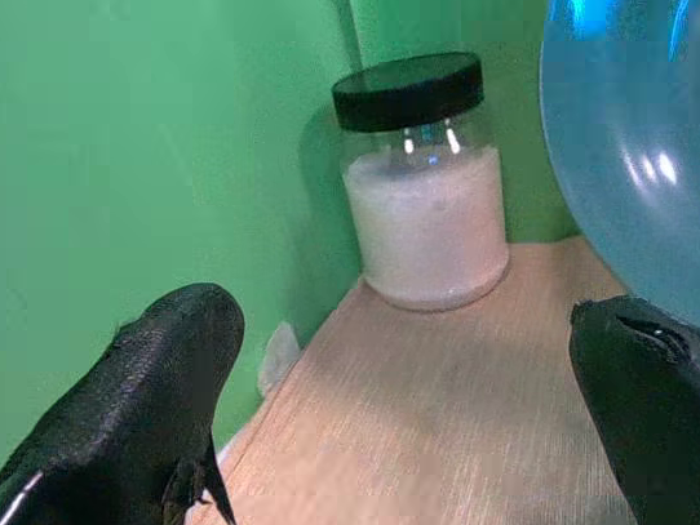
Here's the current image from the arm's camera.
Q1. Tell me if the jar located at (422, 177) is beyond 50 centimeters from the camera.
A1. no

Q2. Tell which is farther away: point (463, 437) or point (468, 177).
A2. My answer is point (468, 177).

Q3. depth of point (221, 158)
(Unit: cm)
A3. It's roughly 31.1 centimeters from the lens.

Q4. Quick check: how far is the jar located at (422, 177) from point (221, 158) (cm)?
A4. It's about 12.3 centimeters.

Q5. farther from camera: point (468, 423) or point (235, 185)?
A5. Point (235, 185) is further away.

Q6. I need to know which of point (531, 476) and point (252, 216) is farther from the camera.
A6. That would be point (252, 216).

